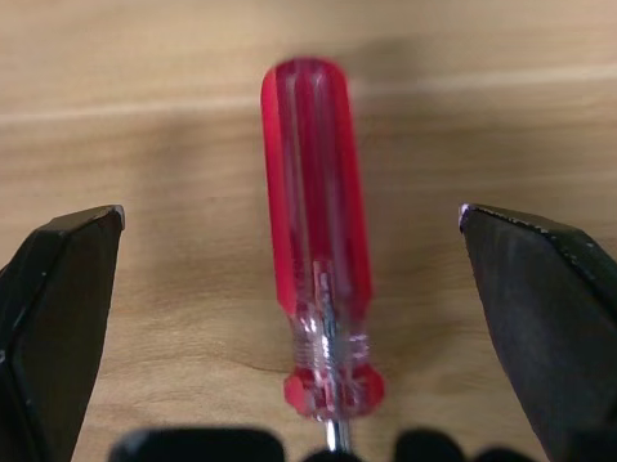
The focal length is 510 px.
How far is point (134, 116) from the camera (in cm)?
14.4
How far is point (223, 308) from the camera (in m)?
0.13
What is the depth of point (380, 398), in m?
0.11
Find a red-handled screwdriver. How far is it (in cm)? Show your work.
Position in the image: (314, 234)
Endpoints: (296, 58), (338, 421)
Size in pixels = √((338 - 296)² + (421 - 58)²) = 365 px
Real size ≈ 8.4 cm
Depth = focal length · real size / size in pixels = 510 · 8.4 / 365 = 11.7 cm
